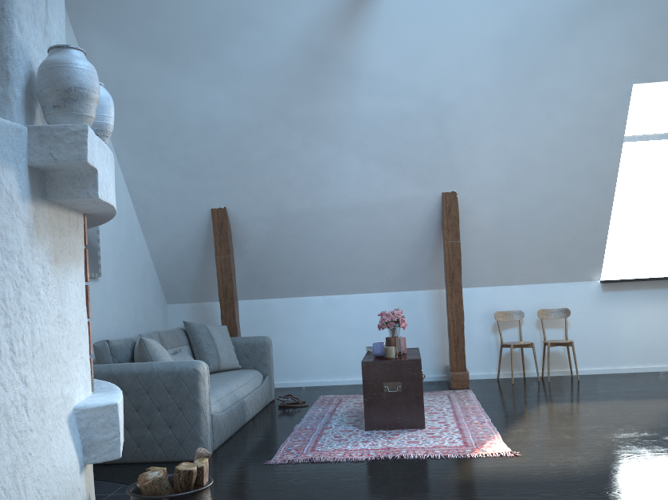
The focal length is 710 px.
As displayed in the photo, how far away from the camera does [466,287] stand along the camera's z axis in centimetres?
735

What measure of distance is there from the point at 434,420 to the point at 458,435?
0.59 metres

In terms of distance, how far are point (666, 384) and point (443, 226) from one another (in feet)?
7.97

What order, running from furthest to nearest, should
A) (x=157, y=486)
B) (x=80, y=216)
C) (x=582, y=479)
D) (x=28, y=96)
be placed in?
(x=582, y=479) > (x=80, y=216) > (x=157, y=486) > (x=28, y=96)

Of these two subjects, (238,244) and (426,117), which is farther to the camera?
(238,244)

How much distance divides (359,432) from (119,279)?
111 inches

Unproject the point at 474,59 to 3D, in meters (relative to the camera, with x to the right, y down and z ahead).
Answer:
(1.16, -1.57, 5.85)

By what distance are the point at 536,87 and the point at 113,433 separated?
4725 millimetres

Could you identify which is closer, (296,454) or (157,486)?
(157,486)

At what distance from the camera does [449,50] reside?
5.81 m

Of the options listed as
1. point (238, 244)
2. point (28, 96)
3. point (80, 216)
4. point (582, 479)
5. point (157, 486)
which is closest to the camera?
point (28, 96)

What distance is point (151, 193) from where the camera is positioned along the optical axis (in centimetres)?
679

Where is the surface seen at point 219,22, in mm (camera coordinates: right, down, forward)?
(-924, -1837, 5748)

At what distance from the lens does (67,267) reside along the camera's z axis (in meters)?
2.55

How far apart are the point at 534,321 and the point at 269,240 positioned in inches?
112

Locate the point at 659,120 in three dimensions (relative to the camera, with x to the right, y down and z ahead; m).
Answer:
(3.40, -1.35, 7.42)

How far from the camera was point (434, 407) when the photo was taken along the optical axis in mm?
5780

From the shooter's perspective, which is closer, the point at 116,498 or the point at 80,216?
the point at 80,216

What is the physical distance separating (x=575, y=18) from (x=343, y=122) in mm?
2050

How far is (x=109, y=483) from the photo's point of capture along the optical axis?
3.94 m

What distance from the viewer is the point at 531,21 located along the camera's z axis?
18.5 feet

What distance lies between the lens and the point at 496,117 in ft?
20.2

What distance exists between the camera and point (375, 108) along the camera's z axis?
6158 millimetres
